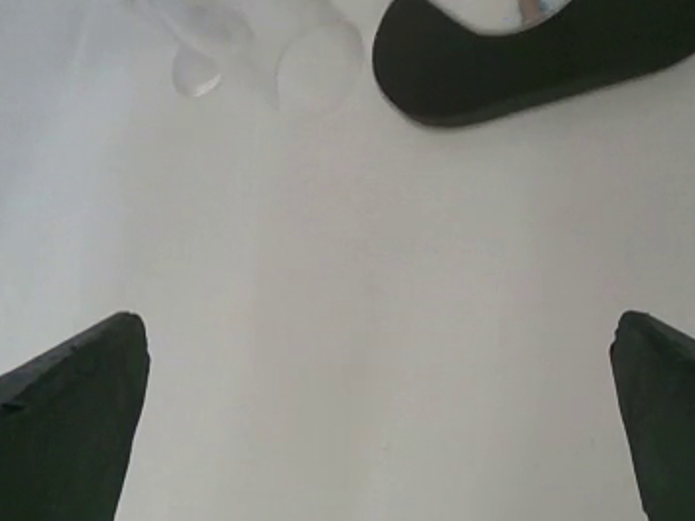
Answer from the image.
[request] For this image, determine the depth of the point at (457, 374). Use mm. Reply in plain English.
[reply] The range from the camera to the point at (457, 374) is 401 millimetres.
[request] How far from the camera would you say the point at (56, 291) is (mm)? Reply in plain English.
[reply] In camera coordinates, the point at (56, 291) has a depth of 623 millimetres.
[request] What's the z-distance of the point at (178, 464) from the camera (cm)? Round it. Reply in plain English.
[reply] The estimated depth of the point at (178, 464) from the camera is 49 centimetres.
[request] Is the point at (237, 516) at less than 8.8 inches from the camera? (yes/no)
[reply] No
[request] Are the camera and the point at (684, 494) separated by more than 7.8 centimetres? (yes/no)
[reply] Yes
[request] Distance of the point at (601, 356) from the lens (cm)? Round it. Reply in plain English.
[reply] From the lens, the point at (601, 356) is about 36 centimetres away.
